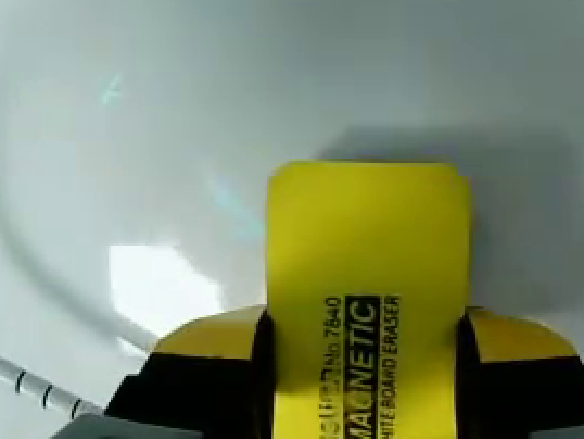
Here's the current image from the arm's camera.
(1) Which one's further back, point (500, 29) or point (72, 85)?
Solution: Point (72, 85)
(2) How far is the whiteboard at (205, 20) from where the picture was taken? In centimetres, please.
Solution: 14 centimeters
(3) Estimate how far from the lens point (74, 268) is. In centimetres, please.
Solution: 15 centimeters
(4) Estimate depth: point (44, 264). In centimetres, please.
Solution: 15 centimeters
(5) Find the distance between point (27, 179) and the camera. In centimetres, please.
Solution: 15 centimeters
